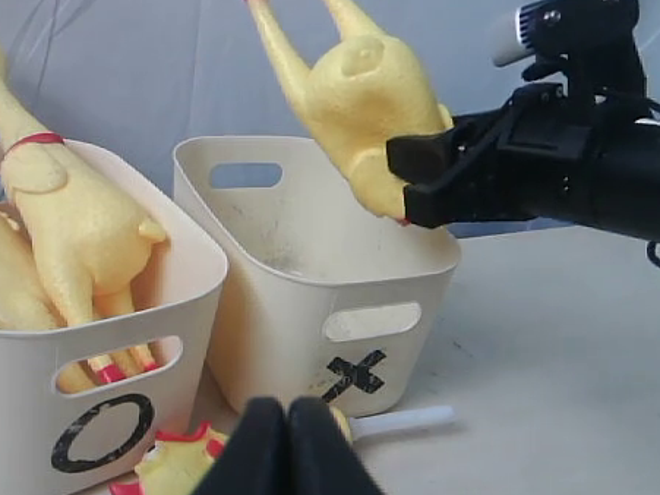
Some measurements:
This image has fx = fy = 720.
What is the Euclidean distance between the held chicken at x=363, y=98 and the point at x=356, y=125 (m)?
0.020 metres
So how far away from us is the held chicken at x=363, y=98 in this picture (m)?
0.435 metres
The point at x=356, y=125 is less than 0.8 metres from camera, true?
Yes
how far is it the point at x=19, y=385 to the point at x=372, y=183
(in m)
0.240 metres
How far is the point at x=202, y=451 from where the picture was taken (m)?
0.438 metres
